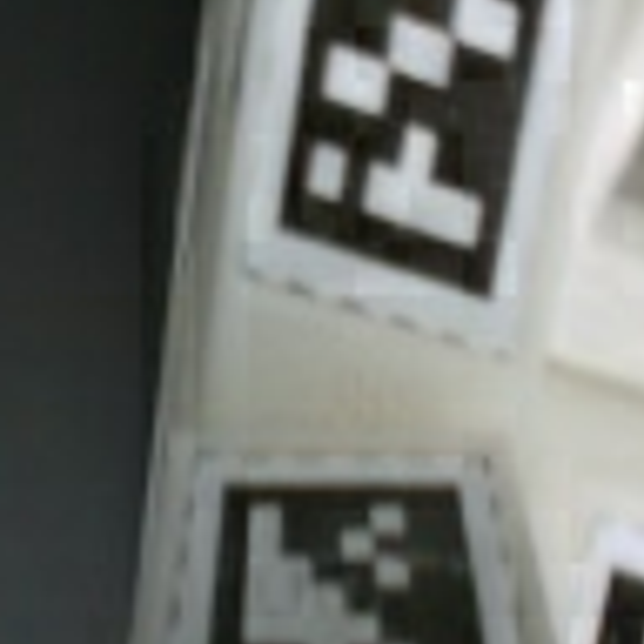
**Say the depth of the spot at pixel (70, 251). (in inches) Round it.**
8 inches

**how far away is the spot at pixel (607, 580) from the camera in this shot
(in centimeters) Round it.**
14 centimeters

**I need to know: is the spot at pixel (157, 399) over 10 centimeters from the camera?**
Yes

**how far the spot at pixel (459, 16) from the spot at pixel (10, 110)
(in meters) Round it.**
0.10 meters

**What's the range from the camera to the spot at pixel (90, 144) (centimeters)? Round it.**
19 centimeters

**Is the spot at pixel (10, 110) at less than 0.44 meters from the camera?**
Yes

